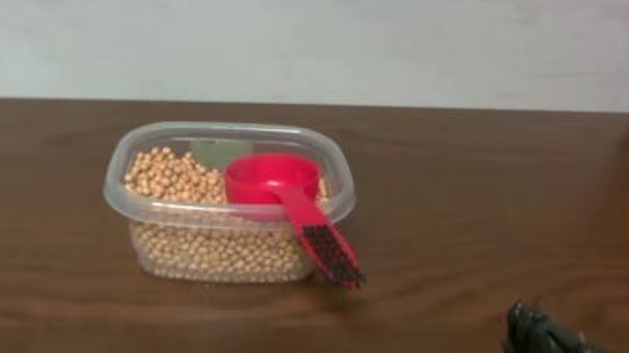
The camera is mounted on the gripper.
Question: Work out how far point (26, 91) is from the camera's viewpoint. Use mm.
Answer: 550 mm

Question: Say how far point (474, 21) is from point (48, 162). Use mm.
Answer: 482 mm

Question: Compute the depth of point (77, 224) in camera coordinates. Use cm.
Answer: 37.7 cm

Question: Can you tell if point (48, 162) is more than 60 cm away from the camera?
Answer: no

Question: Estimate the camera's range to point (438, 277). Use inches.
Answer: 15.1 in

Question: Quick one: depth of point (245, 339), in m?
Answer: 0.306 m

